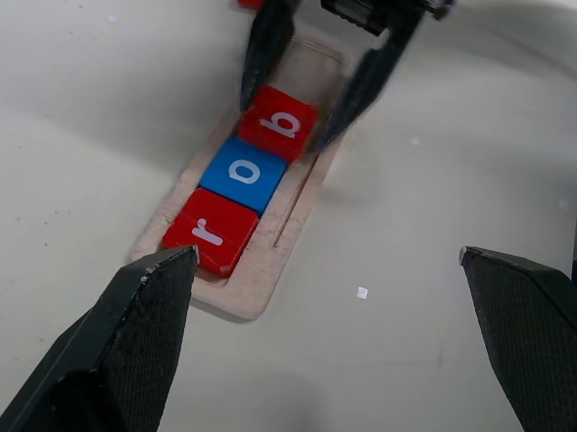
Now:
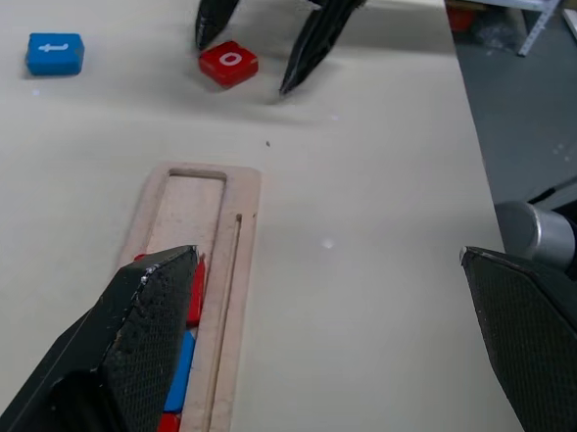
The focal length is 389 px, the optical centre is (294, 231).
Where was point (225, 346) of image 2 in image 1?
[312, 176]
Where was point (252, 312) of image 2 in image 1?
[340, 160]
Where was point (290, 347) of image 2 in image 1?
[365, 197]
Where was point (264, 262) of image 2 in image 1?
[361, 128]
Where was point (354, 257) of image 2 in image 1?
[440, 151]
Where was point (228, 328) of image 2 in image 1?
[318, 165]
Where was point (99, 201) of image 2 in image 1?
[236, 36]
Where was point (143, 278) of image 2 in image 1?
on the gripper
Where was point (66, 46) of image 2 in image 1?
out of view
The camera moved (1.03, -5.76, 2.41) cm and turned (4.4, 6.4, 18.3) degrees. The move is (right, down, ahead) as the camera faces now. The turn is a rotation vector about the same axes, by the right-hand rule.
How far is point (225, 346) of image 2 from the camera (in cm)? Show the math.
Match in image 1: (312, 176)
Lens distortion: small
Without the rotation = (312, 176) rotated by (-4.4, -6.4, -18.3) degrees = (256, 210)
Disparity in y = 210 - 346 = -136 px
Pixels from centre = 210 - 231 = -21 px
Depth = (focal length * move down - pixels from centre * move ahead) / disparity = (389 * (-5.76) - (-21) * 2.41) / (-136) = (-2240.64 - (-50.61)) / (-136) = -2190.03 / (-136) = 16.1 cm
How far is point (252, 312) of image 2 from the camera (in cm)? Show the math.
Match in image 1: (340, 160)
Lens distortion: small
Without the rotation = (340, 160) rotated by (-4.4, -6.4, -18.3) degrees = (277, 186)
Disparity in y = 186 - 312 = -126 px
Pixels from centre = 186 - 231 = -45 px
Depth = (focal length * move down - pixels from centre * move ahead) / disparity = (389 * (-5.76) - (-45) * 2.41) / (-126) = (-2240.64 - (-108.45)) / (-126) = -2132.19 / (-126) = 16.9 cm
